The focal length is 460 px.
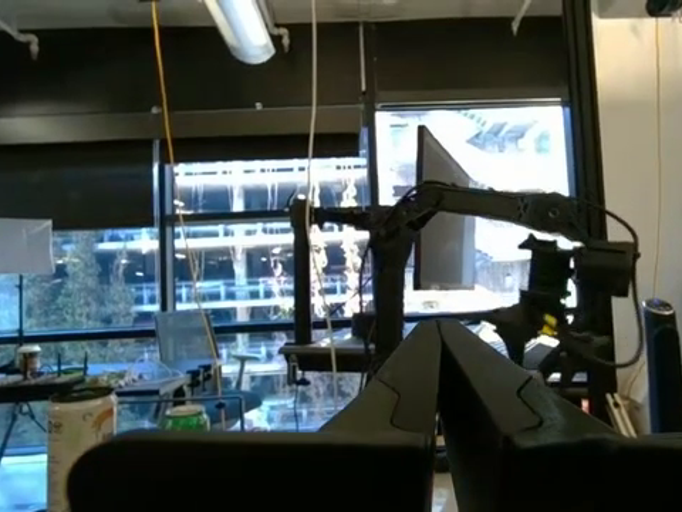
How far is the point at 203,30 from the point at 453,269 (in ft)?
9.883

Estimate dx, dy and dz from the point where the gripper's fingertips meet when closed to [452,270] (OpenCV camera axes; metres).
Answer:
(0.300, 0.023, 1.183)

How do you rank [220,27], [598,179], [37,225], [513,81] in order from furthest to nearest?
[513,81]
[37,225]
[220,27]
[598,179]

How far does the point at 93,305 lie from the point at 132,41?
1882mm

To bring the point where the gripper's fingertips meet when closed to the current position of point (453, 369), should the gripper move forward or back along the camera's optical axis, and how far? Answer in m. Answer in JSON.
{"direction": "back", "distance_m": 0.029}

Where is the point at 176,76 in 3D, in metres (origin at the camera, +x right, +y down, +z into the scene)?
(-1.169, -1.291, 3.418)

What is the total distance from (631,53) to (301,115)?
2.502 metres

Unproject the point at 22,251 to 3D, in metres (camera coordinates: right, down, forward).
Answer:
(-2.003, -0.030, 3.072)

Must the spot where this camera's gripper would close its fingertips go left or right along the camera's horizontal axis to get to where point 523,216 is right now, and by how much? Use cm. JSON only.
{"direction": "right", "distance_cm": 24.3}

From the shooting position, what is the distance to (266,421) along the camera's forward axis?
329.6 centimetres

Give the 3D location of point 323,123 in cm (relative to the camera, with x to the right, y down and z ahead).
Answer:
(-12.5, -100.1, 350.1)

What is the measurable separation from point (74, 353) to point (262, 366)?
126.4 cm

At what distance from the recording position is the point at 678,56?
3213 mm

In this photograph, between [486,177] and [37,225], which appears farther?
[486,177]

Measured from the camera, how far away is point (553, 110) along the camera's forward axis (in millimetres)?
3566

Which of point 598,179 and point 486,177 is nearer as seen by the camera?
point 598,179

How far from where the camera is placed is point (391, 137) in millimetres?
3603

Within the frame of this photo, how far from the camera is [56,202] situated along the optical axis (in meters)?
3.373

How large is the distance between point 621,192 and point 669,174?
0.399 meters

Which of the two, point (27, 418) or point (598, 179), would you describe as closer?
point (598, 179)

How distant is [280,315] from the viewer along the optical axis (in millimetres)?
3395

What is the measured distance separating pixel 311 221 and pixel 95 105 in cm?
284.5

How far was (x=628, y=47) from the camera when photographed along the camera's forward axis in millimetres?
3244

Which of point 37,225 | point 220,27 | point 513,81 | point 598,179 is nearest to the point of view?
point 598,179

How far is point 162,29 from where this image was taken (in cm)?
343.7

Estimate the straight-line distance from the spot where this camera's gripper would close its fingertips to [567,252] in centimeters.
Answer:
57.5

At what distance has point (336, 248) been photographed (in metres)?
3.351
